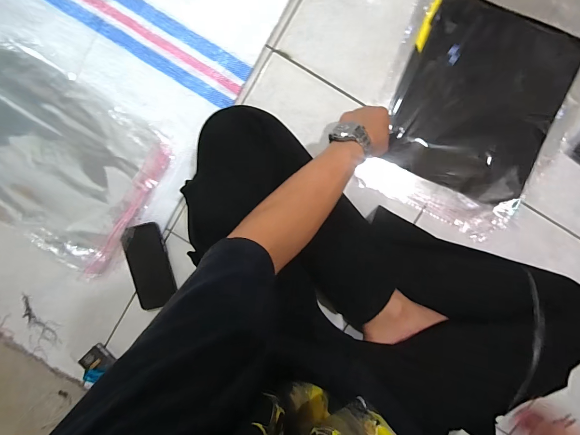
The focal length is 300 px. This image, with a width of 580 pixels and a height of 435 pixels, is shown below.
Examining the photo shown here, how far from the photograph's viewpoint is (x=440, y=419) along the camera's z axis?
1.695 ft

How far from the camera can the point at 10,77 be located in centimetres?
59.8

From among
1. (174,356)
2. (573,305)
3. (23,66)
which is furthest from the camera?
(23,66)

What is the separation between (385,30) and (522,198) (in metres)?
0.40

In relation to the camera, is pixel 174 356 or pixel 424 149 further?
pixel 424 149

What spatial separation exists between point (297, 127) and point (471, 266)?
1.337ft

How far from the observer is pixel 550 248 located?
1.924ft

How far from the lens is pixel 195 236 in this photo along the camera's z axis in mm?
483

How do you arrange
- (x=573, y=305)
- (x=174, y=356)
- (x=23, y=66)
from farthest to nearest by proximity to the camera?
(x=23, y=66)
(x=573, y=305)
(x=174, y=356)

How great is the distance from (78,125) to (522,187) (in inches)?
33.10

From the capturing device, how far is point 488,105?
0.53m

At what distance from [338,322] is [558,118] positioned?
543mm

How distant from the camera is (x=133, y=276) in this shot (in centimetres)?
60.6

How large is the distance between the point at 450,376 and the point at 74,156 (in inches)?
32.08

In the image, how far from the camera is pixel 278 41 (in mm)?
562

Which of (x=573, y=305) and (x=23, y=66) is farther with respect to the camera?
(x=23, y=66)

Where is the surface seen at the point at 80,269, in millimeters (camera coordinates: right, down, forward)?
(-413, 102, 601)

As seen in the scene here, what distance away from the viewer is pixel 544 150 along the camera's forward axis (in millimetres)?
547

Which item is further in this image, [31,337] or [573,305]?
[31,337]

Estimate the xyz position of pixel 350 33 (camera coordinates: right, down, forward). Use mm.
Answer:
(111, -339, 561)

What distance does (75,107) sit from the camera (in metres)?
0.59

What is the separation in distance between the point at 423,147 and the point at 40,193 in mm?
744

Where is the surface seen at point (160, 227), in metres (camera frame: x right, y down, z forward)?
(-0.255, 0.019, 0.600)
